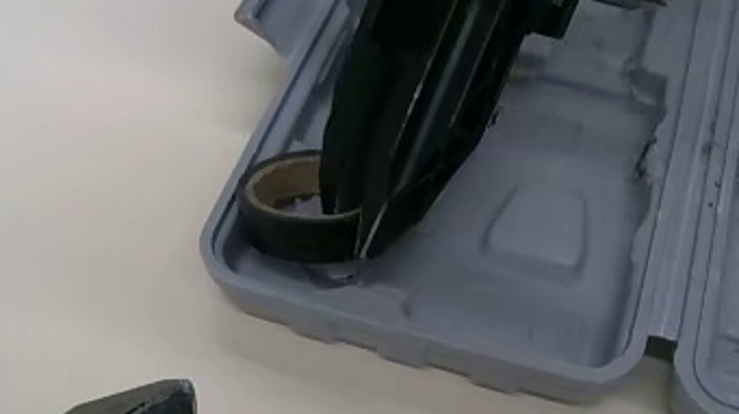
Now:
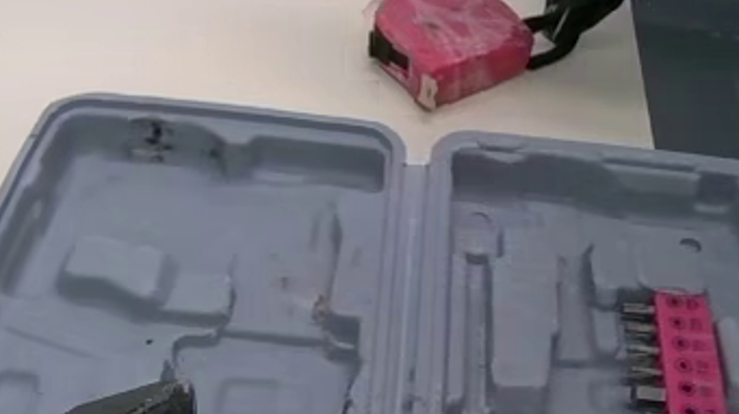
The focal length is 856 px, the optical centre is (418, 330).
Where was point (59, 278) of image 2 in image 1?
hidden
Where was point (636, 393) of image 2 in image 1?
out of view
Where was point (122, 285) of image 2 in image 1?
hidden
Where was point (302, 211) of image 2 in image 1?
out of view
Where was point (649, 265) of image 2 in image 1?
out of view
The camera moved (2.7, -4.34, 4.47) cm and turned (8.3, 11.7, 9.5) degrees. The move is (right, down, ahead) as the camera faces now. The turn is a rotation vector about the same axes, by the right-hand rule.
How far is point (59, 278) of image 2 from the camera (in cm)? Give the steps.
Match in image 1: hidden, so can't triangulate
Depth by eye ~ 24.5 cm
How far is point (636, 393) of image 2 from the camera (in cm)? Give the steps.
Match in image 1: out of view, so can't triangulate
Depth by eye ~ 23.4 cm
